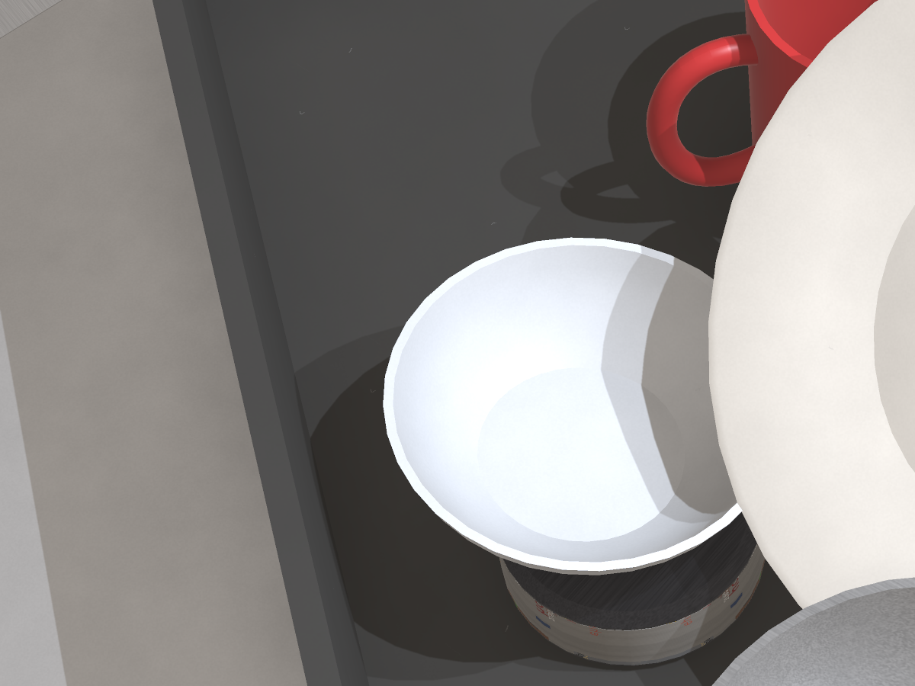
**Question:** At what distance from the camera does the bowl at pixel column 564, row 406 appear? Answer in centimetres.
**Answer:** 92.4 centimeters.

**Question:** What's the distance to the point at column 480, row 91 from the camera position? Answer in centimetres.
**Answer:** 104.4 centimeters.

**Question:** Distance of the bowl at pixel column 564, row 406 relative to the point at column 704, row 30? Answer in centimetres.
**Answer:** 18.8 centimeters.

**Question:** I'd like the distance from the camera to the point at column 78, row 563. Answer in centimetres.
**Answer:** 96.7 centimeters.

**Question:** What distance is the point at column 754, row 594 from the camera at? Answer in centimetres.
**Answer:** 92.9 centimeters.

